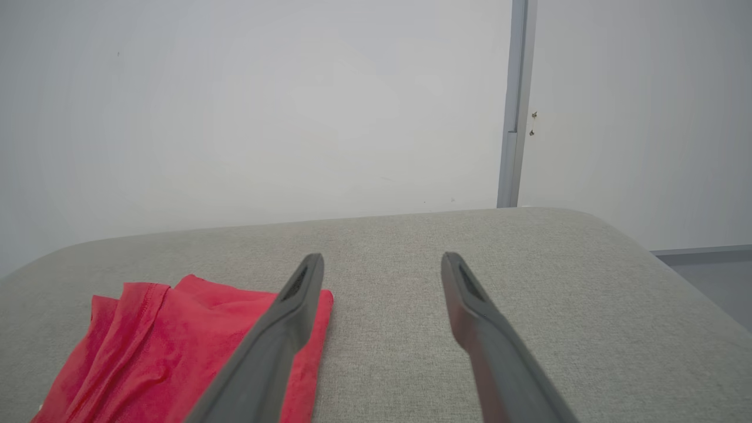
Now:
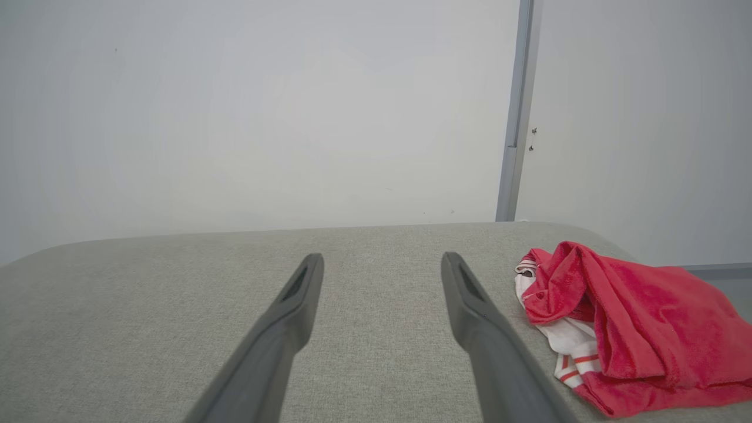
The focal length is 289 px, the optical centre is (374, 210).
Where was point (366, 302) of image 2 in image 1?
[360, 289]
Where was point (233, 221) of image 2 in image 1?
[239, 216]
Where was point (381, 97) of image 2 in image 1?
[377, 88]
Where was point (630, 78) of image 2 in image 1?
[632, 57]
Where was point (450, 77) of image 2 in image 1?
[446, 65]
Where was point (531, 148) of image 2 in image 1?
[532, 133]
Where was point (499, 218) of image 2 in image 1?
[501, 204]
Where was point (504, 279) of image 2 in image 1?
[496, 264]
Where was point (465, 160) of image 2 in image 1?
[464, 147]
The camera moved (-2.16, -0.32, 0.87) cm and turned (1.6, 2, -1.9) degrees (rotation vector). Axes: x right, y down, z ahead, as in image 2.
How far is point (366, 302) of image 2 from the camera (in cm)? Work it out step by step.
Same point in image 1: (360, 289)
Lens distortion: small
Without the rotation = (360, 289) rotated by (-1.6, -2, 1.9) degrees = (347, 297)
Parallax in x = 347 - 366 = -19 px
Pixels from centre = 347 - 374 = -27 px
Depth = (focal length * move right - pixels from centre * move ahead) / parallax = (289 * (-2.16) - (-27) * 0.87) / (-19) = (-624.24 - (-23.49)) / (-19) = -600.75 / (-19) = 31.6 cm
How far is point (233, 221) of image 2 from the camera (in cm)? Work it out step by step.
Same point in image 1: (239, 216)
Lens distortion: small
Without the rotation = (239, 216) rotated by (-1.6, -2, 1.9) degrees = (226, 220)
Parallax in x = 226 - 233 = -7 px, too small to triangulate
Estimated depth ≈ 70.3 cm
